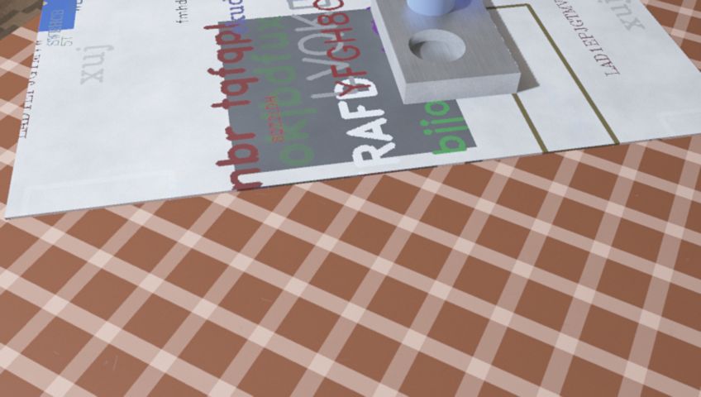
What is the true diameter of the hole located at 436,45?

about 1.5 inches

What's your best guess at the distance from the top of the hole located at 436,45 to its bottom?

about 0.4 inches

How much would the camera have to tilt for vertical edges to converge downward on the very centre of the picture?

about 43 degrees

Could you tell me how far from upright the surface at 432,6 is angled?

about 0 degrees

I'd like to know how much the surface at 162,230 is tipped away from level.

about 0 degrees

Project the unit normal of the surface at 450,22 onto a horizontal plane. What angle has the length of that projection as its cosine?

about 90 degrees

